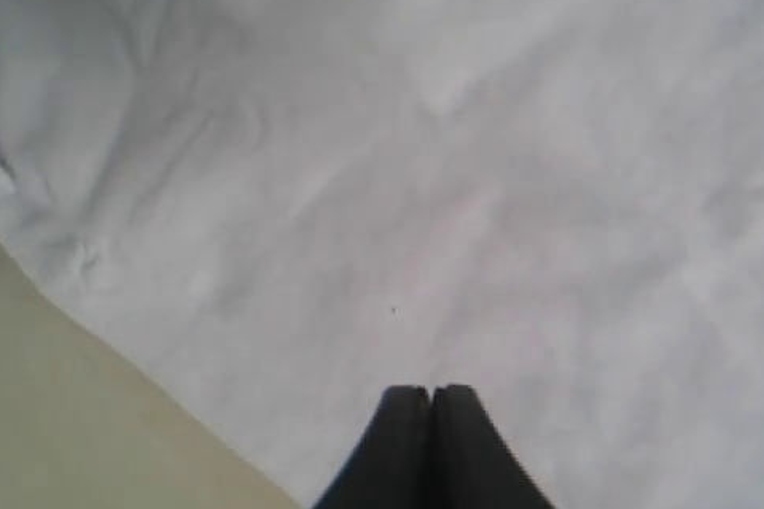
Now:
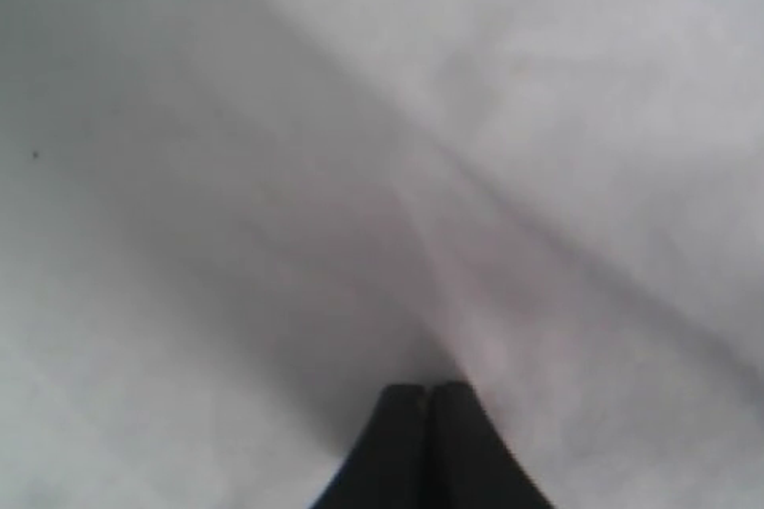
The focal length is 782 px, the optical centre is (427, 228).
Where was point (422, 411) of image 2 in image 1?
on the gripper
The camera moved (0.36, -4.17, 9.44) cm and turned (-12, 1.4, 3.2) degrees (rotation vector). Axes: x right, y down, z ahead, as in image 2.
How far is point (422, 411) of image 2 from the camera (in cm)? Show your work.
Same point in image 1: it moves with the camera, so can't triangulate
Estimated depth ≈ 10.6 cm
